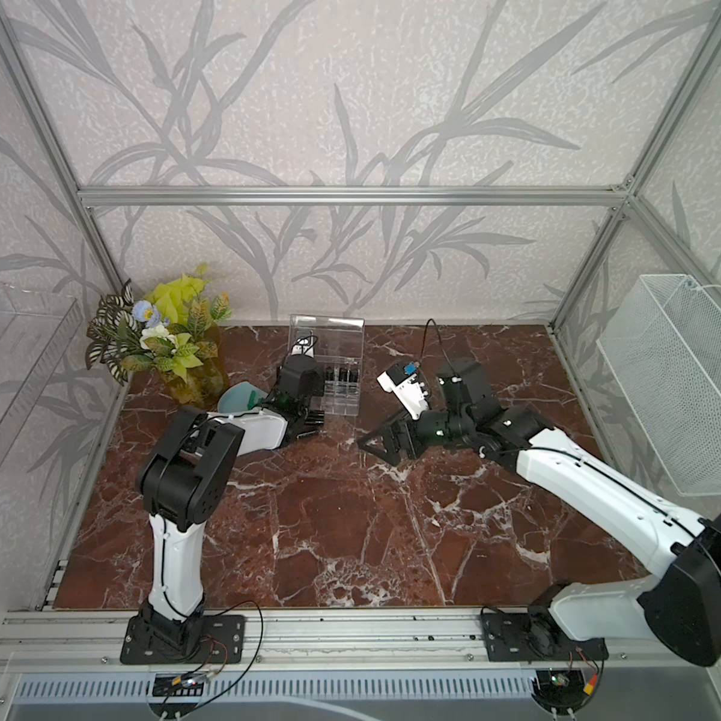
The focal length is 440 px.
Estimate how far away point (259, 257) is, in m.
1.111
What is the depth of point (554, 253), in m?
1.112
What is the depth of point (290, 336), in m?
1.203
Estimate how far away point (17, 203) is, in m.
0.810
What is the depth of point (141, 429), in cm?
102.3
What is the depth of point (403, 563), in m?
0.834
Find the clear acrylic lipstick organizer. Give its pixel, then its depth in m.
(339, 351), 1.174 m
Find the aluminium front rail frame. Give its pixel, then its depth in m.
(369, 666), 0.737 m
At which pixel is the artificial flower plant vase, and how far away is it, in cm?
(170, 330), 90.5 cm
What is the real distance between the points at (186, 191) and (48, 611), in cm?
85.4
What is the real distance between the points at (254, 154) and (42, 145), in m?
0.406
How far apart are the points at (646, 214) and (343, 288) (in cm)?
68.0
